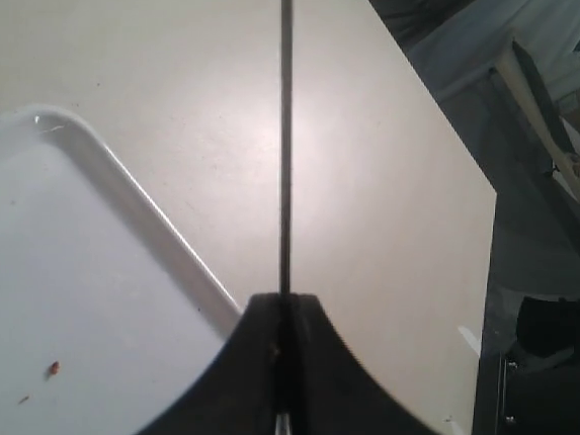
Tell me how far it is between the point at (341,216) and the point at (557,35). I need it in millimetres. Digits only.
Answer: 1899
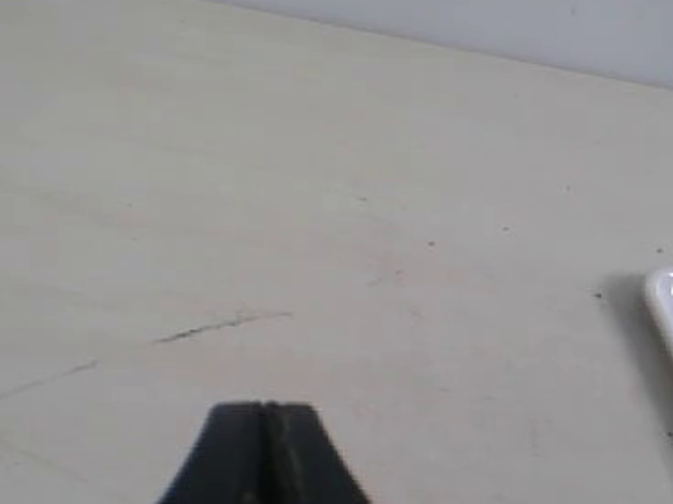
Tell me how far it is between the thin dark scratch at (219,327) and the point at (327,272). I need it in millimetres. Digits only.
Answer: 69
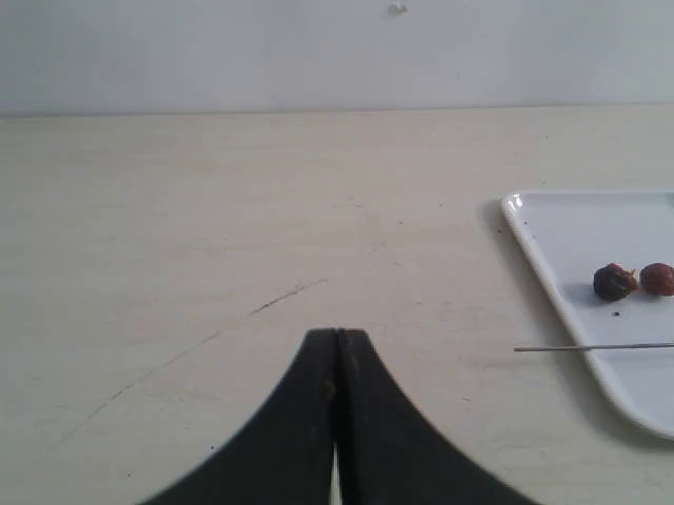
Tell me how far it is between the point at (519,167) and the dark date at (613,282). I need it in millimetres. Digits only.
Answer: 207
